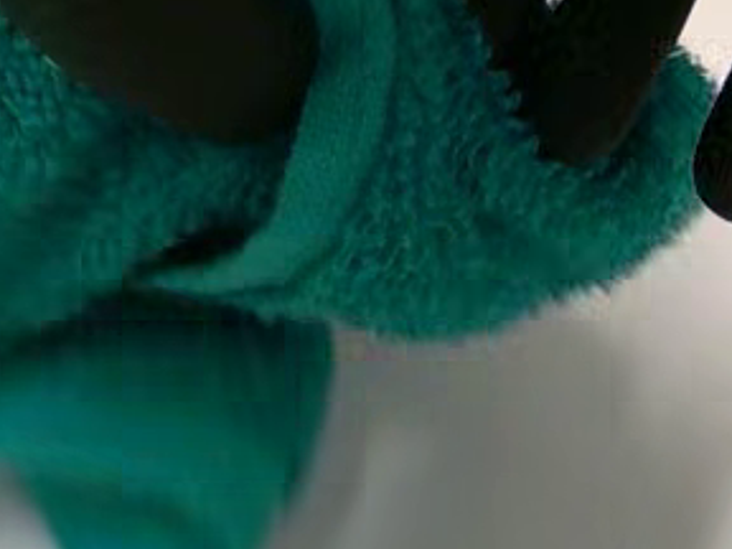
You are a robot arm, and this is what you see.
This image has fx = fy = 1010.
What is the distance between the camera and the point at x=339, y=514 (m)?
0.197 meters
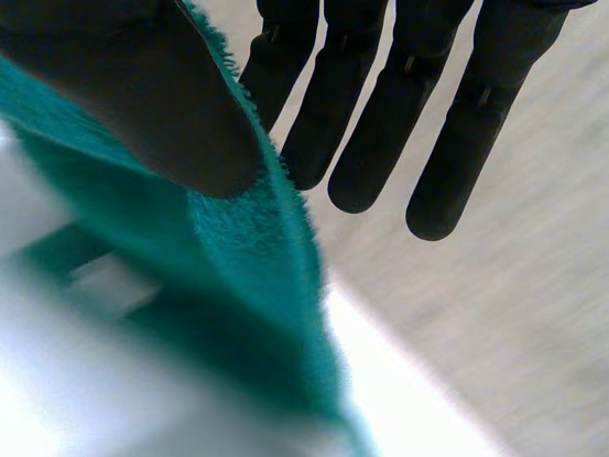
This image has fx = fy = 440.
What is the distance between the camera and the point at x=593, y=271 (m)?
0.532 meters
